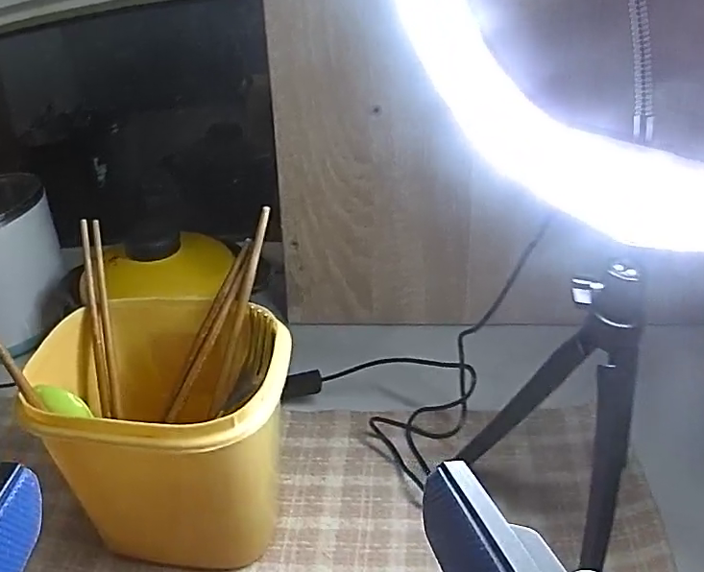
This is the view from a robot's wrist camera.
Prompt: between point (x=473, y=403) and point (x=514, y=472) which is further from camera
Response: point (x=473, y=403)

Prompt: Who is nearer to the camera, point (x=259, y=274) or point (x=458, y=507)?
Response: point (x=458, y=507)

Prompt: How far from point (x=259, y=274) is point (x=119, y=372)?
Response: 7.0 inches

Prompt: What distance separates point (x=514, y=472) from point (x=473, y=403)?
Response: 3.2 inches

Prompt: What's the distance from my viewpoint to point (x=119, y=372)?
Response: 13.9 inches

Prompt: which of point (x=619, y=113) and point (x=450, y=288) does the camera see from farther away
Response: point (x=450, y=288)

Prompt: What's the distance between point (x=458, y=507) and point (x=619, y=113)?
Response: 8.1 inches

